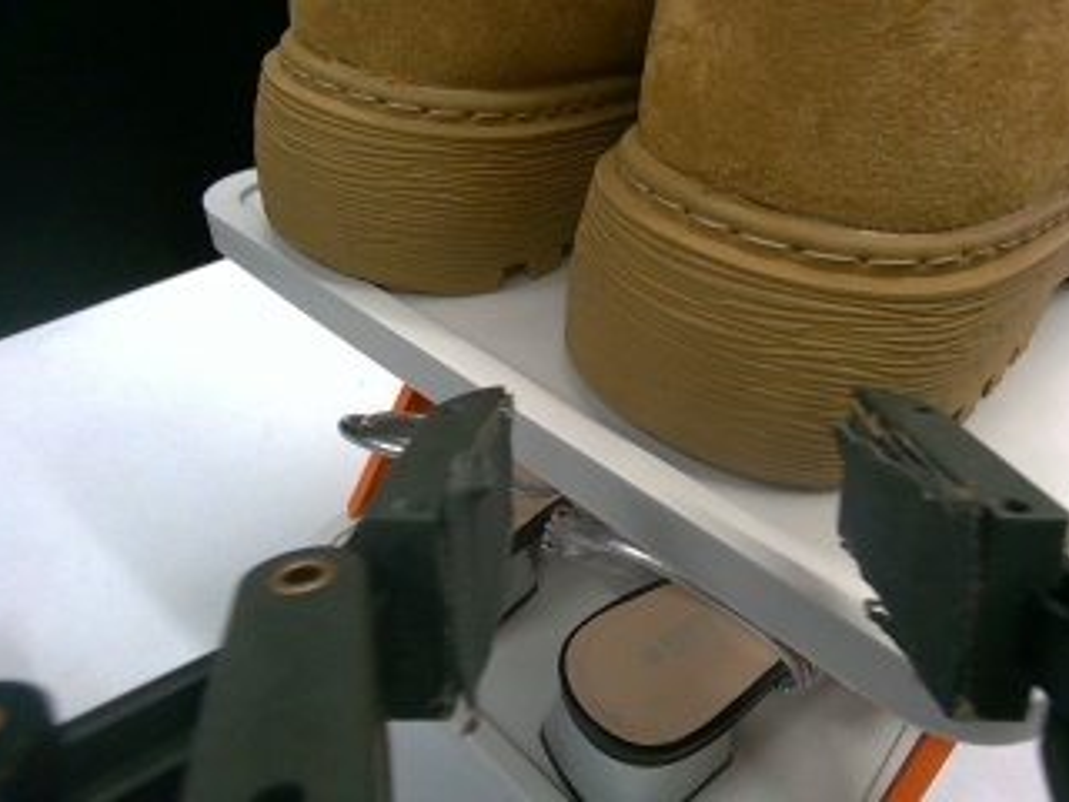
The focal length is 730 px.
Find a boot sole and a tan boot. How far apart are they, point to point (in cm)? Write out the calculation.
Boot sole: at (422, 182), depth ~ 15.7 cm
Tan boot: at (890, 162), depth ~ 11.4 cm
Gap in the image plane ~ 8.6 cm
Depth gap = 15.7 - 11.4 = 4.3 cm
Total distance = sqrt(gap in the image plane**2 + depth gap**2) = sqrt(8.6**2 + 4.3**2) = 9.6 cm
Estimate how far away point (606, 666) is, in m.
0.221
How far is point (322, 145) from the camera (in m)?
0.158
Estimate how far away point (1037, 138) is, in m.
0.117
